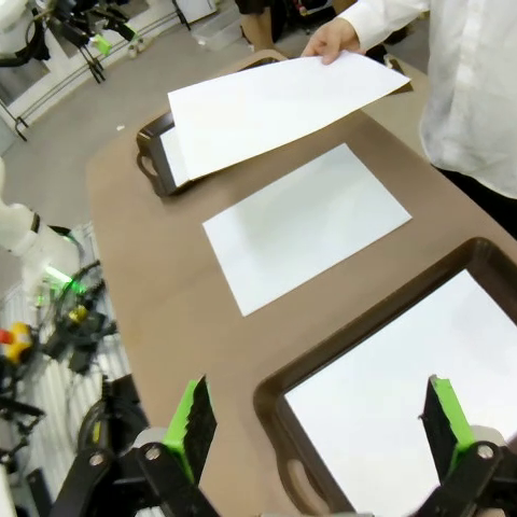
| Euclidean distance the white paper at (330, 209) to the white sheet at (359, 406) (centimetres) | 31.4 |
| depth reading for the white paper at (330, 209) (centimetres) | 62.3 |
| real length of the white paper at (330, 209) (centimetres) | 29.0 |
